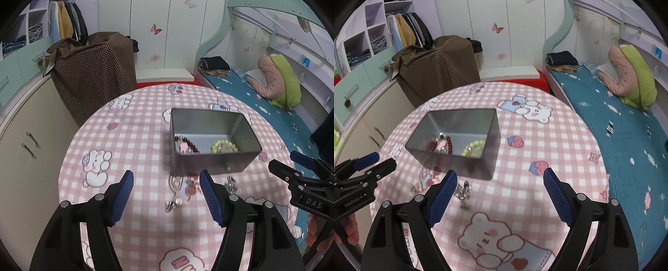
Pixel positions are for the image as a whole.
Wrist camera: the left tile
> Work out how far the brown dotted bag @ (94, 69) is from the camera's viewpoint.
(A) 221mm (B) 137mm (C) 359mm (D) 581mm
(D) 581mm
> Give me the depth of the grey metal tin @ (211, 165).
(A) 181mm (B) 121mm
(A) 181mm
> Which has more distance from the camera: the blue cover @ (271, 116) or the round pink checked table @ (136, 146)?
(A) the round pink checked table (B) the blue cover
(B) the blue cover
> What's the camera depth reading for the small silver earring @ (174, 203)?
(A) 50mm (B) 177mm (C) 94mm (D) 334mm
(B) 177mm
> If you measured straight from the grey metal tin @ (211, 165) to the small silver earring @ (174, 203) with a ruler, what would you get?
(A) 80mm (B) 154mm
(A) 80mm
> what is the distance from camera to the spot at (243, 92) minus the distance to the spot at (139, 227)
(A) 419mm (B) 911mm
(B) 911mm
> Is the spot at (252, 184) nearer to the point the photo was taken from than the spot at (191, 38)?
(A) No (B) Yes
(B) Yes
